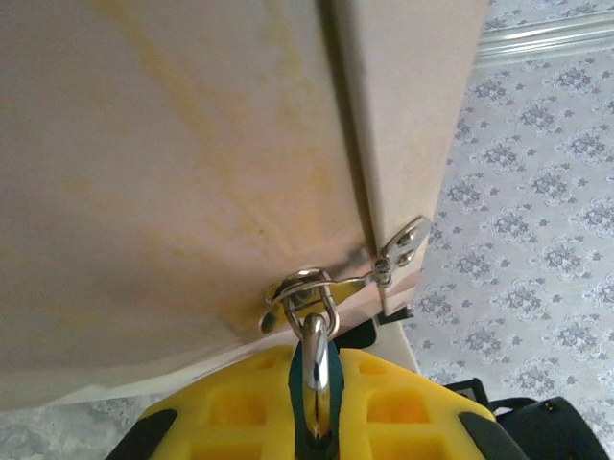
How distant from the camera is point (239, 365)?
8.0cm

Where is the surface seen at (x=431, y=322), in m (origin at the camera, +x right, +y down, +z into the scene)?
(0.186, 0.143, 0.584)

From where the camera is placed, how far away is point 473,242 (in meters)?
0.595

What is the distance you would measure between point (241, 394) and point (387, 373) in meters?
0.029

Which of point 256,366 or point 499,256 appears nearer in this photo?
point 256,366

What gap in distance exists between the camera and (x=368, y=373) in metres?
0.078

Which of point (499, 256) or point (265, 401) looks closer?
point (265, 401)

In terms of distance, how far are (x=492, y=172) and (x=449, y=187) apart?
0.237 ft

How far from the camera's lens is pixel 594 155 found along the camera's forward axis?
586 mm

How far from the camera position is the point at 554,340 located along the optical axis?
1.802 feet

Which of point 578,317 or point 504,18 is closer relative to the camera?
point 578,317

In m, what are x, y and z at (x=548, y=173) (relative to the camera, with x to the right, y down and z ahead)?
(0.377, -0.090, 0.594)

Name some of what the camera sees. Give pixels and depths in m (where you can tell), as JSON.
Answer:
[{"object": "teal padlock", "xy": [300, 381], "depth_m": 0.071}, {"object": "hinge plate", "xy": [407, 240]}, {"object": "pale wooden box", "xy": [181, 145]}]

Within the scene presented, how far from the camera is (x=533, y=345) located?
0.553 m

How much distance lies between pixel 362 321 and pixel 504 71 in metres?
0.630

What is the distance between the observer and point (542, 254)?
574mm

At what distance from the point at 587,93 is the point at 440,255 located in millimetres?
358

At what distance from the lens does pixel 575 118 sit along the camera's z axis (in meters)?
0.602
